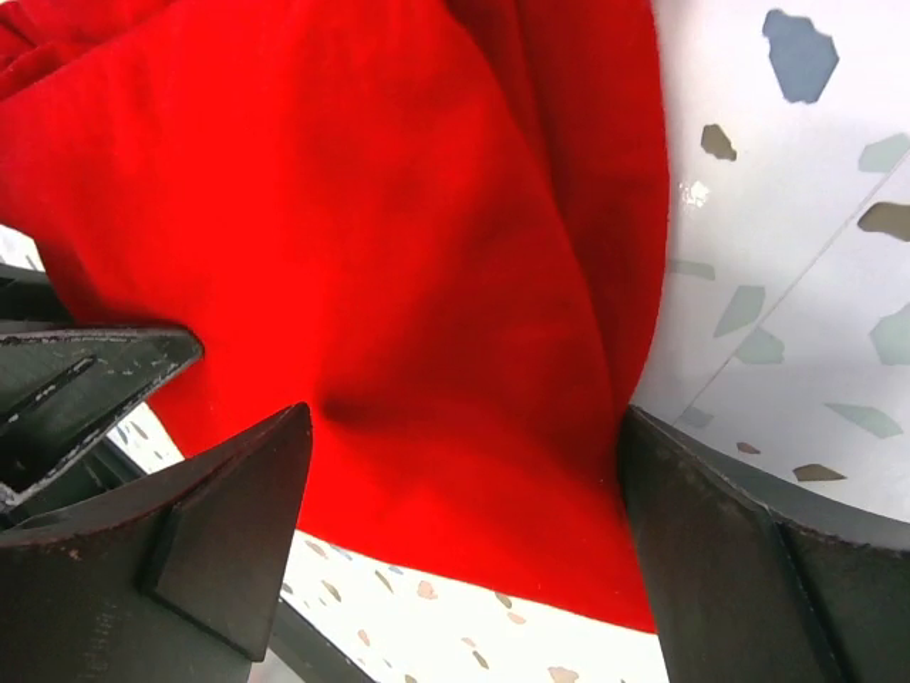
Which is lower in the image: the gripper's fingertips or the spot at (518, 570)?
The spot at (518, 570) is lower in the image.
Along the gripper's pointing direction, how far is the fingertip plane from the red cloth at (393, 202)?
The red cloth: 2.9 centimetres.
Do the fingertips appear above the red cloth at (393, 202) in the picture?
No.
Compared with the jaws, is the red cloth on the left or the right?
Left, judging by the image.
